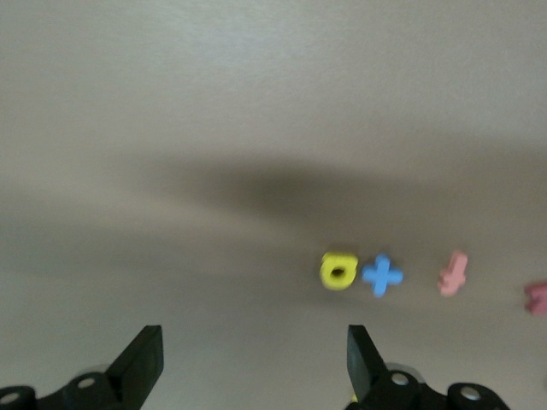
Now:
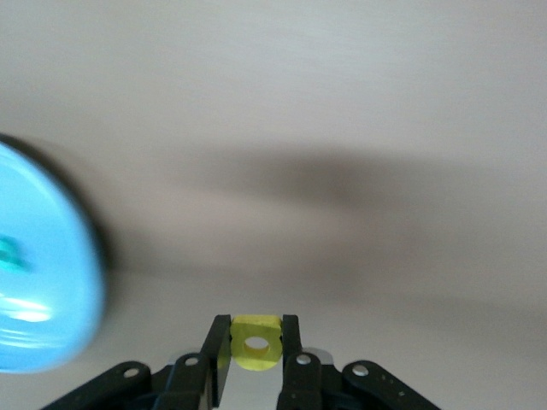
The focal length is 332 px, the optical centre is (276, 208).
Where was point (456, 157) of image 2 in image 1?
[216, 25]
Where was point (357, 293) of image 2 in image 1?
[129, 181]
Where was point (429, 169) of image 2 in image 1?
[190, 37]
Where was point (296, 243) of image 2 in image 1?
[53, 117]
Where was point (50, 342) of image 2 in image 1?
out of view
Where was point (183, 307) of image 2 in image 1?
out of view
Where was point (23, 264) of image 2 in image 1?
out of view
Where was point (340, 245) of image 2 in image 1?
[104, 122]
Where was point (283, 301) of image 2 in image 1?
[46, 190]
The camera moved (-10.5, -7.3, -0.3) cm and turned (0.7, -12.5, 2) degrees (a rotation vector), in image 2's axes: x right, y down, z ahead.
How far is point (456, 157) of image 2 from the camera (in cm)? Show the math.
Match in image 1: (216, 25)
Lens distortion: small
Without the rotation = (216, 25) rotated by (-0.7, 12.5, -2) degrees = (283, 34)
Shift in x = 283 − 456 = -173 px
Pixels from centre = 283 − 276 = 7 px
Depth = (focal length × move right − pixels from centre × move ahead) ÷ shift = (332 × (-10.5) − 7 × (-0.3)) ÷ (-173) = (-3486 − (-2.1)) ÷ (-173) = -3483.9 ÷ (-173) = 20.1 cm
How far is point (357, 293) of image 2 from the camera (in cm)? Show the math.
Match in image 1: (129, 181)
Lens distortion: small
Without the rotation = (129, 181) rotated by (-0.7, 12.5, -2) degrees = (209, 190)
Shift in x = 209 − 357 = -148 px
Pixels from centre = 209 − 276 = -67 px
Depth = (focal length × move right − pixels from centre × move ahead) ÷ shift = (332 × (-10.5) − (-67) × (-0.3)) ÷ (-148) = (-3486 − 20.1) ÷ (-148) = -3506.1 ÷ (-148) = 23.7 cm
